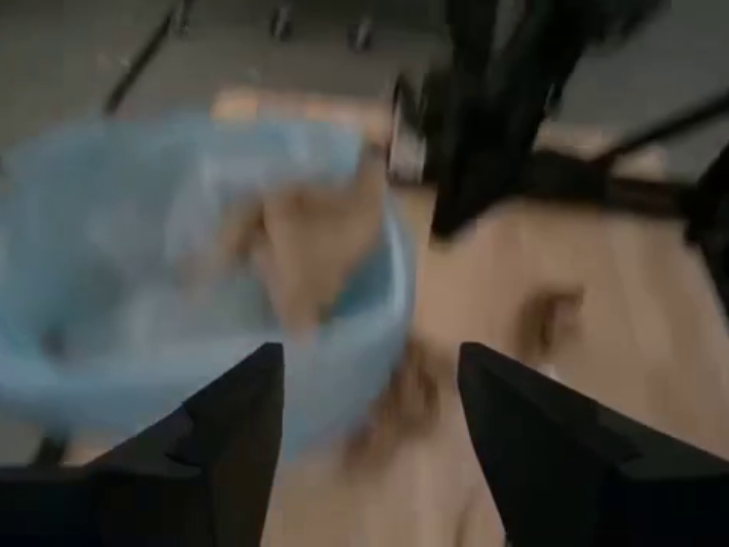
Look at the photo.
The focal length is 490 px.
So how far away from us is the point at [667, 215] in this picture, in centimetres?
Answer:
73.2
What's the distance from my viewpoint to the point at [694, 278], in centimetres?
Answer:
66.2
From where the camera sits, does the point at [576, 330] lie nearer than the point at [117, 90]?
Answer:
yep
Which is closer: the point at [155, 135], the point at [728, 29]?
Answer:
point at [155, 135]
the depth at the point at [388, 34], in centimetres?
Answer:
279.6
